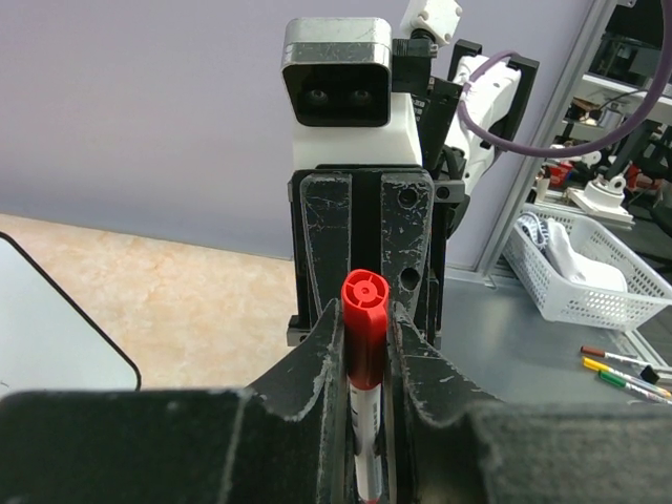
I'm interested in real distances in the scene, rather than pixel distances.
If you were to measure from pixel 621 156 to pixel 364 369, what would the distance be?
145.9cm

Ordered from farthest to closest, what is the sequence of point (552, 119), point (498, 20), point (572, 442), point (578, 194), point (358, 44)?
point (578, 194) → point (552, 119) → point (498, 20) → point (358, 44) → point (572, 442)

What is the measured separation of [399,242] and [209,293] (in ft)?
1.83

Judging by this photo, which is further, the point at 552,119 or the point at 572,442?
the point at 552,119

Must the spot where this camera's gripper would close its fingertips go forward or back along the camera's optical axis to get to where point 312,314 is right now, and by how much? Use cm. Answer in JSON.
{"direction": "forward", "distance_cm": 6.6}

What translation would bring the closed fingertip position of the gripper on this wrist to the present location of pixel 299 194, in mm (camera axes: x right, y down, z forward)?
(-25, -43, 44)

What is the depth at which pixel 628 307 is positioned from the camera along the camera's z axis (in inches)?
31.43

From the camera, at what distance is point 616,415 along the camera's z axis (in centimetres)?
3.3

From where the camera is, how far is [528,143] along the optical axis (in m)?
0.77

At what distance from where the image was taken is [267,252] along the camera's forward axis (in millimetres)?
874

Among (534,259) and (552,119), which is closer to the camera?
(552,119)

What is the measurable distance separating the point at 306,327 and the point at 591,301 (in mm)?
732

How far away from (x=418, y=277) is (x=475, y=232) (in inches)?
29.08

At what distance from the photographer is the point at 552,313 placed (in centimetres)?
80.7

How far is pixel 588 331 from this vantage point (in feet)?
2.67

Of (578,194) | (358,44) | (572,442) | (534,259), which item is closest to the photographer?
(572,442)

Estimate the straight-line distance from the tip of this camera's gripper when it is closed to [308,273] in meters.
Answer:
0.06

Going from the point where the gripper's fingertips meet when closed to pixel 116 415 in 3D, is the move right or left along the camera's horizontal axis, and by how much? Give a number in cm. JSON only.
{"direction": "left", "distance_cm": 2.7}

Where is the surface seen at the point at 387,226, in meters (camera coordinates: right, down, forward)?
(0.022, -0.011, 0.186)

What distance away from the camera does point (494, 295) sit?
85.6 centimetres

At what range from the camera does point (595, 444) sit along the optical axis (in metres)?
0.03

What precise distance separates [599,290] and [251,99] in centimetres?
67.3

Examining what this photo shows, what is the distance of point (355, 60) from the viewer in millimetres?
167

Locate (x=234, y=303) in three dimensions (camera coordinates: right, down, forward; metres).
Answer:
(-0.150, 0.077, 0.688)

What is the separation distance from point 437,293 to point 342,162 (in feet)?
0.25

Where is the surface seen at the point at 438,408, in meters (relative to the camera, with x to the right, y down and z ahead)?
(0.016, 0.024, 0.069)

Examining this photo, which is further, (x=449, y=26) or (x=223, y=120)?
(x=223, y=120)
